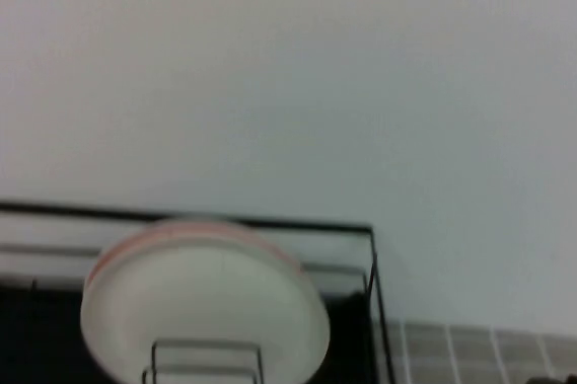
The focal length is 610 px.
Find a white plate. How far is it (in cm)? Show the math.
Position in the image: (201, 283)
Edge pixels: (81, 317), (327, 317)
Size in the image = 327 − 81 = 246 px
Physical size ≈ 18.1 cm
Depth = focal length × physical size ÷ size in the image = 610 × 18.1 ÷ 246 = 44.9 cm
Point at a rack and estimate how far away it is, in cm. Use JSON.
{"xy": [372, 294], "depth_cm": 62.3}
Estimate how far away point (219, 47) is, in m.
0.46
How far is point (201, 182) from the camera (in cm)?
54.3
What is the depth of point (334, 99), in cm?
48.8
